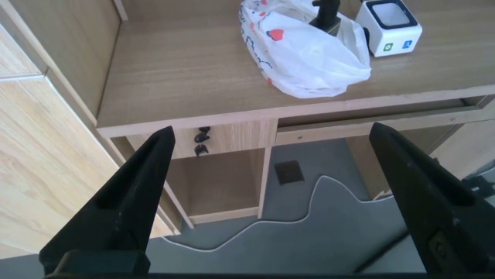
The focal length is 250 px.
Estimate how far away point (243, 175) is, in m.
1.002
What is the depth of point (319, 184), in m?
1.123
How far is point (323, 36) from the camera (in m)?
0.402
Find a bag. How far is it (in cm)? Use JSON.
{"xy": [310, 46], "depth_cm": 40.4}
